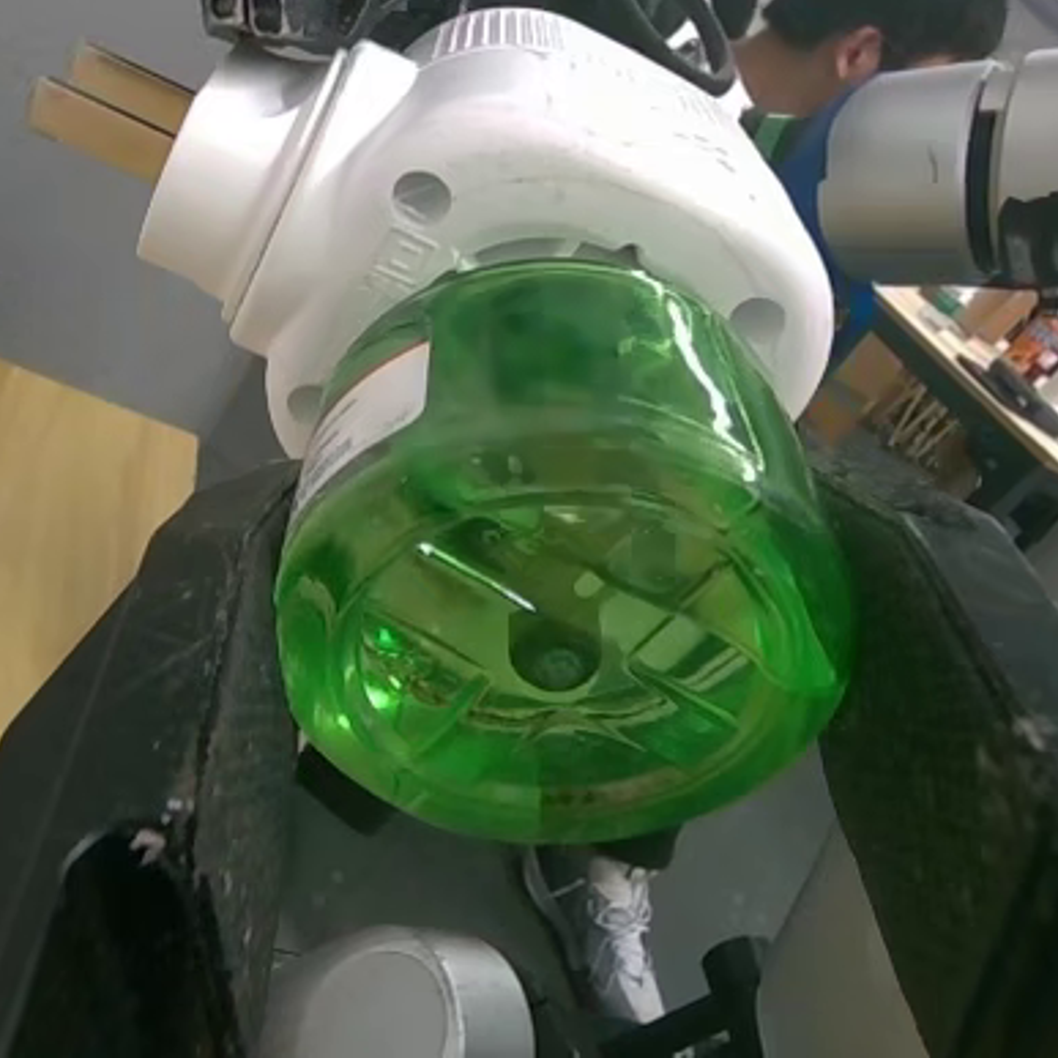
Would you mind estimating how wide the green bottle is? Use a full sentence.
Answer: In reality, the green bottle is 3.9cm wide.
